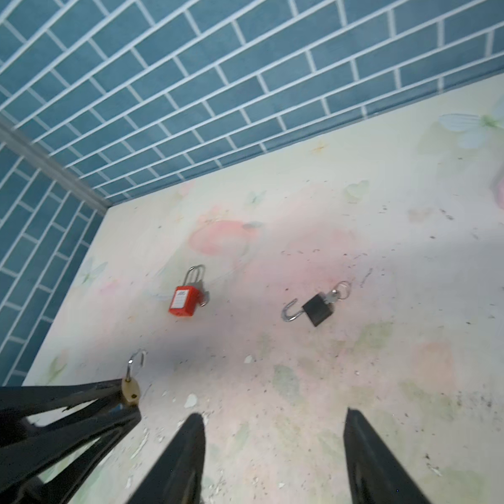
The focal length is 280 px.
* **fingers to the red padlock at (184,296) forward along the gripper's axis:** 34.2 cm.
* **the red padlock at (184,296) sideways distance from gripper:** 13.9 cm left.
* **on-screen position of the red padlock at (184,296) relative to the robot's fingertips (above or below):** Above.
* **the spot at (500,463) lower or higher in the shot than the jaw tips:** Lower.
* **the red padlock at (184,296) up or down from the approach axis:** Down.
